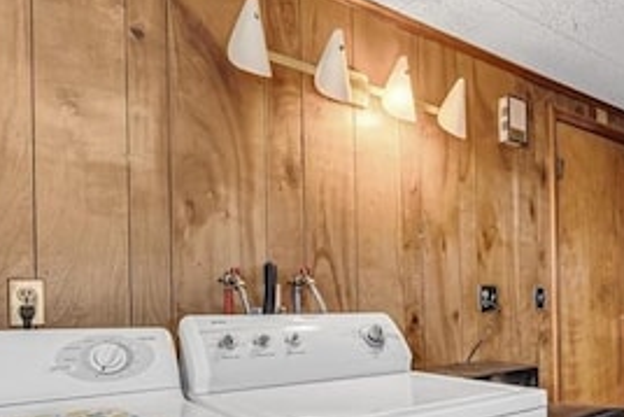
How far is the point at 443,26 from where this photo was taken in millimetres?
2249

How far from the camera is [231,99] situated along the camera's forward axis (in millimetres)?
1821

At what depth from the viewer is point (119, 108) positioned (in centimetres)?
167

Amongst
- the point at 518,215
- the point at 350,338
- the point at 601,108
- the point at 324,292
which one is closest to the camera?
the point at 350,338

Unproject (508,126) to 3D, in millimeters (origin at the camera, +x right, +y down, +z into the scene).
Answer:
(909, -359, 2443)

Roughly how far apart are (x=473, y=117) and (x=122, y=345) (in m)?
1.70

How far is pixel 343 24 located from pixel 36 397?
150 centimetres

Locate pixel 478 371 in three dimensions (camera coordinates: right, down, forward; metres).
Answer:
(0.59, 0.58, 1.80)

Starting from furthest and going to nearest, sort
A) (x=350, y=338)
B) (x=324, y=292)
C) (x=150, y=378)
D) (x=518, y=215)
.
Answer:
(x=518, y=215) → (x=324, y=292) → (x=350, y=338) → (x=150, y=378)

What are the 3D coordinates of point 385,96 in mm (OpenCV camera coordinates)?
(293, -388, 2072)

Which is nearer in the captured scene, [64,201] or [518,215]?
[64,201]

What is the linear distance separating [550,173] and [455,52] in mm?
769

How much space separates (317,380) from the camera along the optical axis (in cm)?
147

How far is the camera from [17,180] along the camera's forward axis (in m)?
1.53

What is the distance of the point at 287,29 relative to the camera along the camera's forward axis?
196 cm

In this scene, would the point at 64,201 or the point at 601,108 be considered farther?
the point at 601,108

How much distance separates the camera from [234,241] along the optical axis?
175 centimetres

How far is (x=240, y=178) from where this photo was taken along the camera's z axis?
1.79 m

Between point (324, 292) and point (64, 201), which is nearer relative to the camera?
point (64, 201)

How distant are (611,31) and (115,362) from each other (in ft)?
6.94

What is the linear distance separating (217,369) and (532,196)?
1793 mm

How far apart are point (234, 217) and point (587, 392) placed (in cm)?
207

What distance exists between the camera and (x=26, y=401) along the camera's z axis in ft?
4.00
